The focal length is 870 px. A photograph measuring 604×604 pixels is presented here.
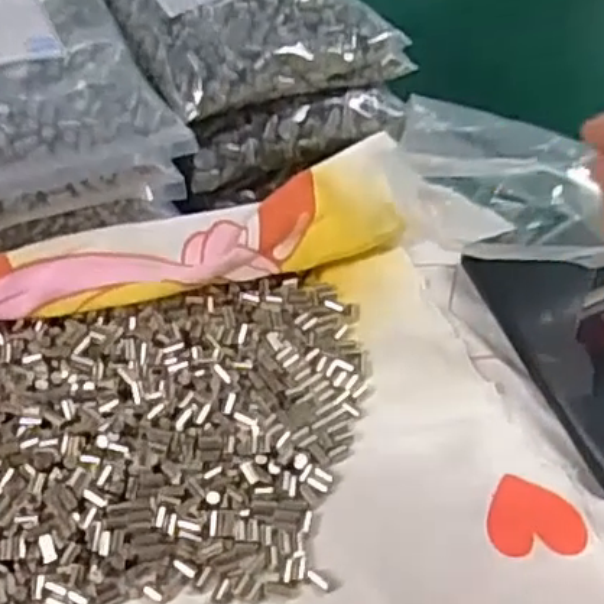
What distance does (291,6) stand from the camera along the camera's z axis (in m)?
0.50

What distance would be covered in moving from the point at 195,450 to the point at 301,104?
21.7cm

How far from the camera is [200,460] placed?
399 millimetres

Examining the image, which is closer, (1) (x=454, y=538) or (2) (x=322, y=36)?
(1) (x=454, y=538)

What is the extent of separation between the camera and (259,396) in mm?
427

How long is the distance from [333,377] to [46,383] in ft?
0.47

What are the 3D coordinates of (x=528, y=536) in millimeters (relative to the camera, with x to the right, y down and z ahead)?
(101, 105, 383)

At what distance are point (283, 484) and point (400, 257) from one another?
0.532 feet

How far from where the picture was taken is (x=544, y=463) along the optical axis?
1.334 feet

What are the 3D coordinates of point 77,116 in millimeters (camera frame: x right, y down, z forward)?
(-112, -92, 436)

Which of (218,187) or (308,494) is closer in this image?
(308,494)

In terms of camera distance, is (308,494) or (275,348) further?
(275,348)

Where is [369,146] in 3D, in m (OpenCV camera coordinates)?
(0.038, -0.088, 0.496)

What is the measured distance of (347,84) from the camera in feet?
1.67

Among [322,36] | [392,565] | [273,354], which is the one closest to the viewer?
[392,565]

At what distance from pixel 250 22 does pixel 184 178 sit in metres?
0.10

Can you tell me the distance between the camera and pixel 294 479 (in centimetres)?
40.0

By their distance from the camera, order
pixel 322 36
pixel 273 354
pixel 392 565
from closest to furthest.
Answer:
pixel 392 565 < pixel 273 354 < pixel 322 36

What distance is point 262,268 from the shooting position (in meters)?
0.47

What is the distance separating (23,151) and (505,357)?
0.864ft

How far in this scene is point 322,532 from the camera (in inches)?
15.18

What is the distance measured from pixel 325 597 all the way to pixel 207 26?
30.9 cm

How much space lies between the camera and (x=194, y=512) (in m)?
0.39
